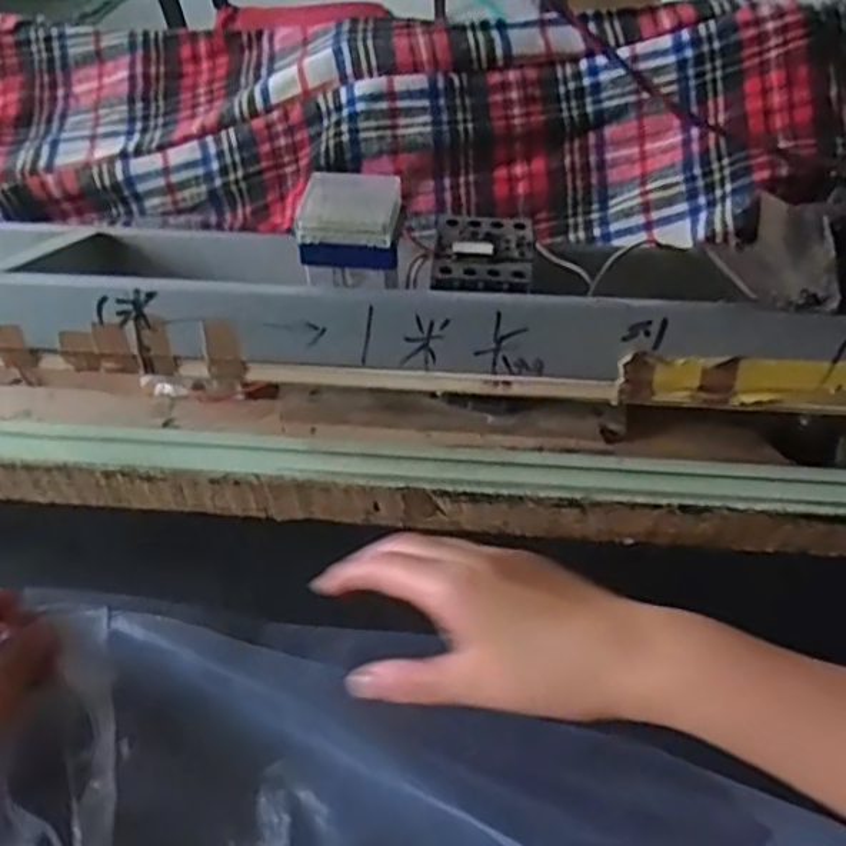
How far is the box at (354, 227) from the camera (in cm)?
44.9
